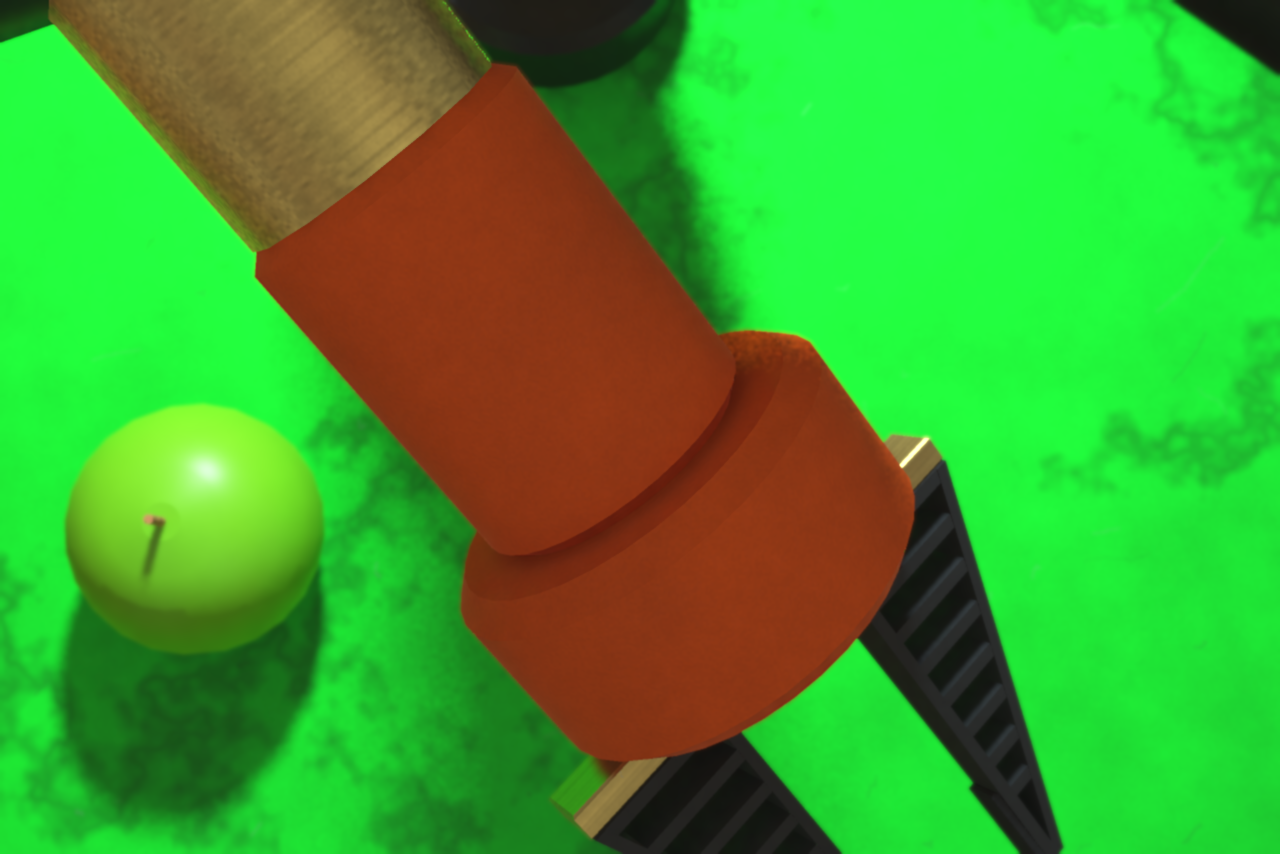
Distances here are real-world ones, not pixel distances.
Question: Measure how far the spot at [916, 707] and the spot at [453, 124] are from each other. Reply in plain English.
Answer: Around 15.3 cm, point to point.

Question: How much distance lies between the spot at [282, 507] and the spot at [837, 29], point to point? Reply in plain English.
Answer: About 22.9 cm, straight-line.

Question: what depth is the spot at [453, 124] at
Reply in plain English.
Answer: The camera is 21.4 cm from the spot at [453, 124].

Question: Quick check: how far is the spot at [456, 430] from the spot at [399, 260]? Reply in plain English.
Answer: 2.9 cm

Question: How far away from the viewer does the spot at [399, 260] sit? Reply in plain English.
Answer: I'd say 21.4 cm.

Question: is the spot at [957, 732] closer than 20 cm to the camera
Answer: No

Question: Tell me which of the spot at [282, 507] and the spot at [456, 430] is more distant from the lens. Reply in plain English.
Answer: The spot at [282, 507], it's more distant.

